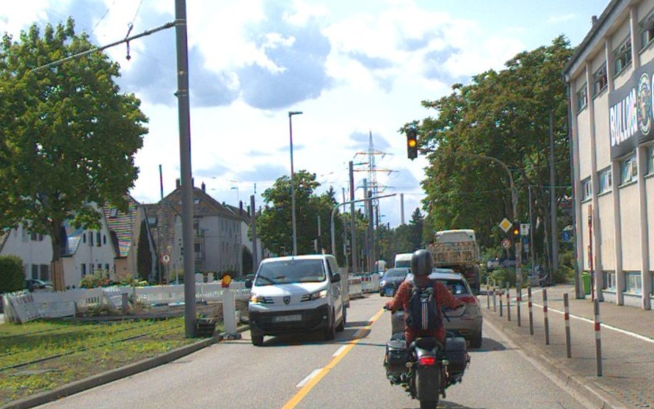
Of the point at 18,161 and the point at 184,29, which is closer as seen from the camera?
the point at 184,29

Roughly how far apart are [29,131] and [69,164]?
6.50ft

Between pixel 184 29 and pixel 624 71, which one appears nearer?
pixel 184 29

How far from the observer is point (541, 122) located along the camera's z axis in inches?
3116

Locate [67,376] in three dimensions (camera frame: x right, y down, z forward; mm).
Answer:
(-4414, 2815, 20770)

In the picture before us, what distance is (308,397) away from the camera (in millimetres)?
14173

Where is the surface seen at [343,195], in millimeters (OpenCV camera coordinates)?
(985, -491, 72269)

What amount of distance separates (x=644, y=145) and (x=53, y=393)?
63.9 ft

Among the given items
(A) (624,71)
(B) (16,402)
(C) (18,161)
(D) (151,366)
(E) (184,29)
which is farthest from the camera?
(C) (18,161)

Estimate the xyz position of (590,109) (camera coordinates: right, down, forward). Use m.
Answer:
(9.05, -3.14, 40.29)

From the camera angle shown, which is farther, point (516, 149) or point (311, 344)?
point (516, 149)

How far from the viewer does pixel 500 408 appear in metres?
12.6

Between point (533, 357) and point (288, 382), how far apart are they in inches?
215

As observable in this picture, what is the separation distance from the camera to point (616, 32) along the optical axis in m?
34.9

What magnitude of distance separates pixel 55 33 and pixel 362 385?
39420 mm

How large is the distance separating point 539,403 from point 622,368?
3072 mm

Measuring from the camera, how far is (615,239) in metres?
35.7

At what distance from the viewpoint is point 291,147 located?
5623 cm

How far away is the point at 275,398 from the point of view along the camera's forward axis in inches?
566

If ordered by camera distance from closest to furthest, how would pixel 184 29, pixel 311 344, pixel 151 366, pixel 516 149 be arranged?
pixel 151 366 → pixel 311 344 → pixel 184 29 → pixel 516 149

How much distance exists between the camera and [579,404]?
1280 centimetres

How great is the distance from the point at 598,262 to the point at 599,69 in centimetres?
628

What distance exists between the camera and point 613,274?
1496 inches
